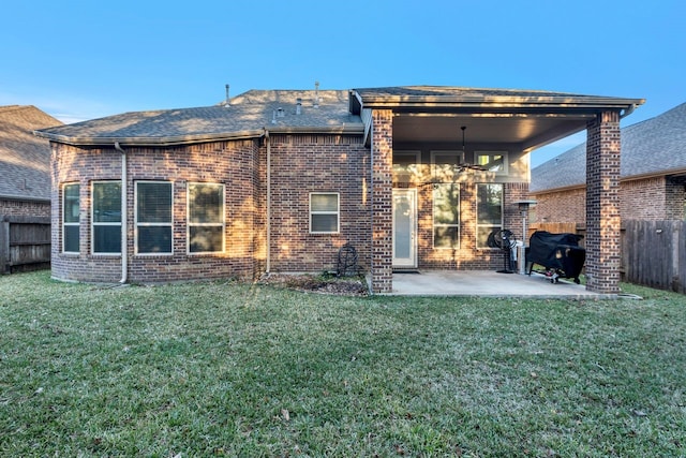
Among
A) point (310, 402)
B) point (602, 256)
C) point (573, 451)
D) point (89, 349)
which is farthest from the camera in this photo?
point (602, 256)

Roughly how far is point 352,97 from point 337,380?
835 cm

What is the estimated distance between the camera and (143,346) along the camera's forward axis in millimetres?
3744

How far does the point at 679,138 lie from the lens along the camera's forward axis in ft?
34.9

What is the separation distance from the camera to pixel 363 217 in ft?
29.0

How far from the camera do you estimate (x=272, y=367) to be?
10.6 ft

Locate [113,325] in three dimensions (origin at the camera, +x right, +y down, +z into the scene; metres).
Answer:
(-3.11, 1.30, 4.47)

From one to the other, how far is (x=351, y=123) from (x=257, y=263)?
14.3 feet

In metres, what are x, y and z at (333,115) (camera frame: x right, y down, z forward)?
(-0.28, -3.48, 10.12)

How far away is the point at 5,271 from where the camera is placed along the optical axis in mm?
8797

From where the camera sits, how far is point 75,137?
7082 mm

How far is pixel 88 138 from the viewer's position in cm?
709

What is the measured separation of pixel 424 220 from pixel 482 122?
3.10 metres

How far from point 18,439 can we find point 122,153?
6556 mm

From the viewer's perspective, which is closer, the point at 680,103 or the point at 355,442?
the point at 355,442

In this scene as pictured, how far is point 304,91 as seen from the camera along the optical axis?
13.8 metres

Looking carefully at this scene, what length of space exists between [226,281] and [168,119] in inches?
202

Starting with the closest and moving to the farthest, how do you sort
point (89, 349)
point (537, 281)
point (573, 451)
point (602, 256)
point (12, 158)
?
point (573, 451) < point (89, 349) < point (602, 256) < point (537, 281) < point (12, 158)

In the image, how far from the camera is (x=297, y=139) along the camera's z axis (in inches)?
345

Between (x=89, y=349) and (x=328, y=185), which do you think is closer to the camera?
(x=89, y=349)

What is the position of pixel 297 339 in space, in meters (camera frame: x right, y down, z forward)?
(-0.55, 1.33, 4.00)

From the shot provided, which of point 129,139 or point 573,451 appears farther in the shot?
point 129,139

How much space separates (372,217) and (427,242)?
3.91 meters
